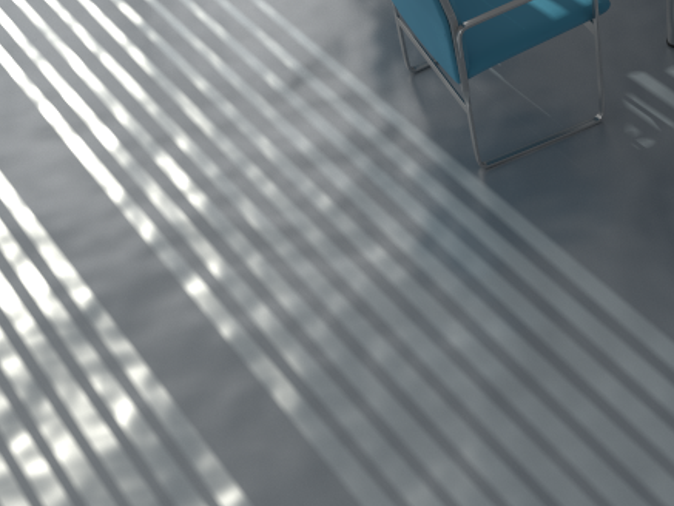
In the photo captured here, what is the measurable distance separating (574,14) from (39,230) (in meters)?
1.70

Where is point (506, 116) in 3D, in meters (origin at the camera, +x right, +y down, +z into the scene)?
(0.50, -0.40, 4.05)

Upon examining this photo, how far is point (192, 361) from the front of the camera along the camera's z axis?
12.0ft

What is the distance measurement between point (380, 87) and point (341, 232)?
0.60 m

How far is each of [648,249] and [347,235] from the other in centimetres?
82

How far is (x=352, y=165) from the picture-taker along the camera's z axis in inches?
159

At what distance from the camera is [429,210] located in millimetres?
3858

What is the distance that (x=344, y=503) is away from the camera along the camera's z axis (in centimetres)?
330

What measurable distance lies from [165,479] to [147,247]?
80 centimetres

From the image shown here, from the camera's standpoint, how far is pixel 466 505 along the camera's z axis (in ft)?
10.6

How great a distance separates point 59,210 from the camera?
13.6ft

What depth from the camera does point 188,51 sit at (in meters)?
4.53

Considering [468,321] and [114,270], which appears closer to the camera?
[468,321]

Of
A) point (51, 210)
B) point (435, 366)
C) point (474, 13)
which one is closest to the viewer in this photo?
point (435, 366)

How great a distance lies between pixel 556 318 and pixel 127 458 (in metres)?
1.15

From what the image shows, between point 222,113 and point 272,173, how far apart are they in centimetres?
34

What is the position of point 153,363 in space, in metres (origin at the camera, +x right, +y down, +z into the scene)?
(-0.49, 0.30, 3.69)

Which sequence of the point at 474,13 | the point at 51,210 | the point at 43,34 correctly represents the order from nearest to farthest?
the point at 474,13 < the point at 51,210 < the point at 43,34

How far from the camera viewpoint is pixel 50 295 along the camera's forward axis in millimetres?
3924

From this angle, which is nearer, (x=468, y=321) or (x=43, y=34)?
(x=468, y=321)

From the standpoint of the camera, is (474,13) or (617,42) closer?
(474,13)

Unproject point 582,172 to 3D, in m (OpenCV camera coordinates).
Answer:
(0.69, -0.23, 3.84)

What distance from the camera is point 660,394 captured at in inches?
131
